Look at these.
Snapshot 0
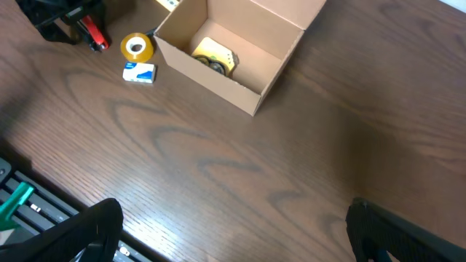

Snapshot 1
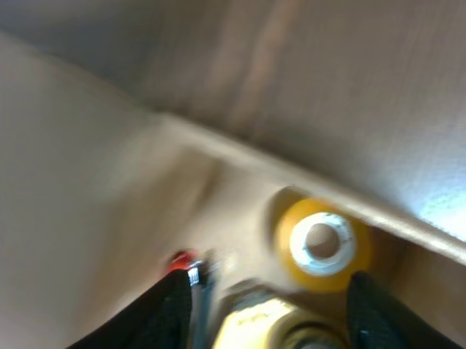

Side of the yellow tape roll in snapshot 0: left.
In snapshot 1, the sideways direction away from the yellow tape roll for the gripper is left.
